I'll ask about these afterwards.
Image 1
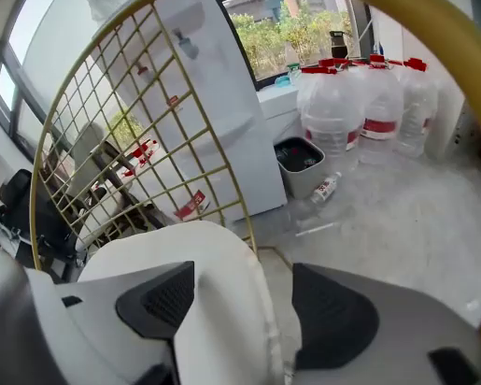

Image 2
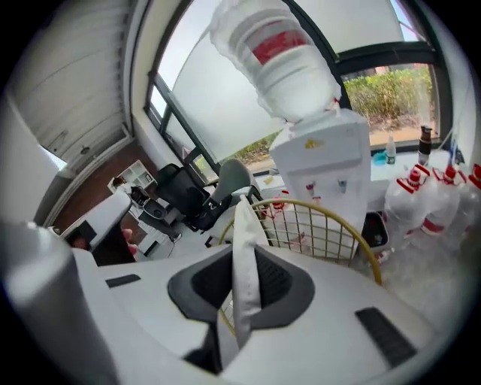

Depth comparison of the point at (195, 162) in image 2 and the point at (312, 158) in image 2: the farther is the point at (195, 162) in image 2.
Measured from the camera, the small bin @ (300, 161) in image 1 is 63.9 cm away.
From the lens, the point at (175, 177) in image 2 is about 130.8 cm away.
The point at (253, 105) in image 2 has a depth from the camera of 88.7 cm.
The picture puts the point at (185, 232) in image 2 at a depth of 205.3 cm.
